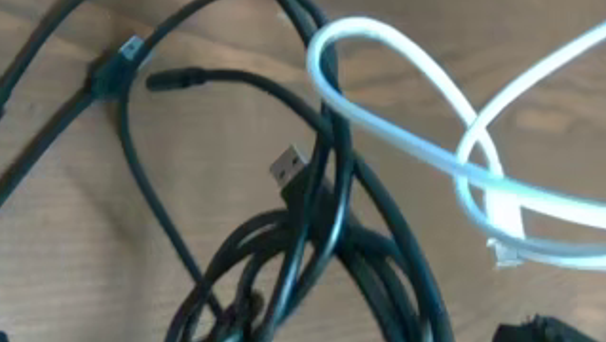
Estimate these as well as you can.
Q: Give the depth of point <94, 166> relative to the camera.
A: 0.258 m.
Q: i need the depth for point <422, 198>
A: 0.433 m.
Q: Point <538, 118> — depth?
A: 0.562 m.
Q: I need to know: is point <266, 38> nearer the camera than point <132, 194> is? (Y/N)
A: N.
